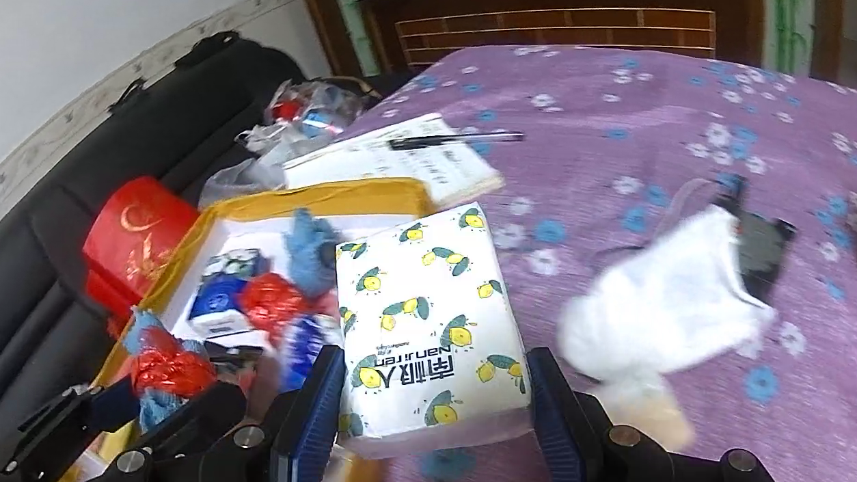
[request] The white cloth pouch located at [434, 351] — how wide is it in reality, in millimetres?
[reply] 48
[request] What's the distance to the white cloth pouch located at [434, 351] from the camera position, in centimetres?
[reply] 11.0
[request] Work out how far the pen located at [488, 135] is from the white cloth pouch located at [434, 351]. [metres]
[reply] 0.348
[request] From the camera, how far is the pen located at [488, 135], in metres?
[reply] 0.423
